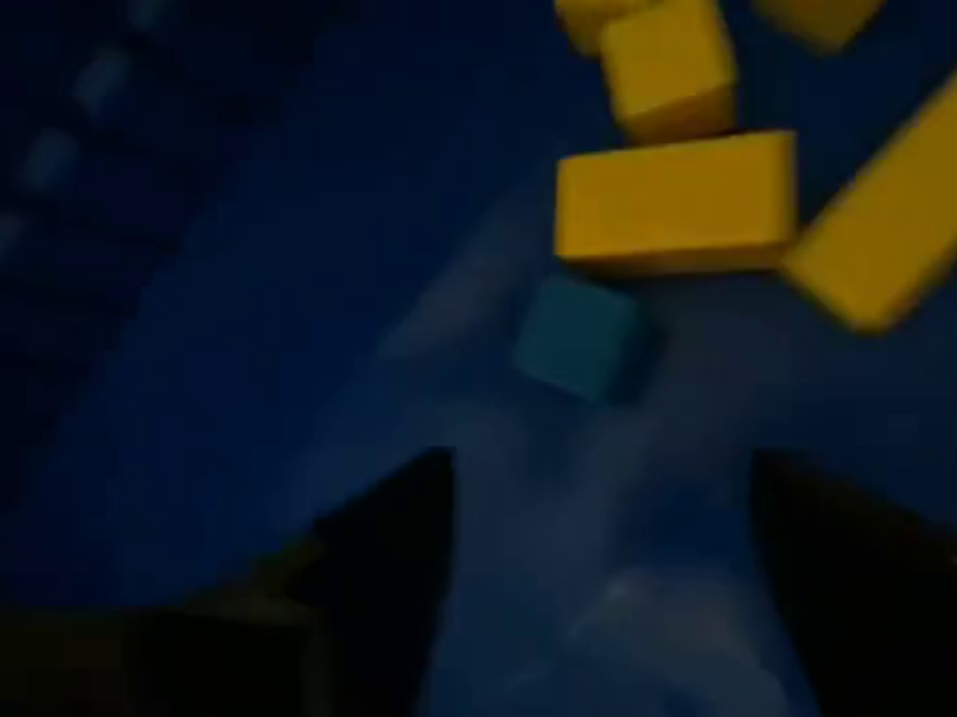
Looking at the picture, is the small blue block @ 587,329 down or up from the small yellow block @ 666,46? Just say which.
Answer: down
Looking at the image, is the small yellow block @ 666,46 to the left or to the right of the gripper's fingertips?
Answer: right
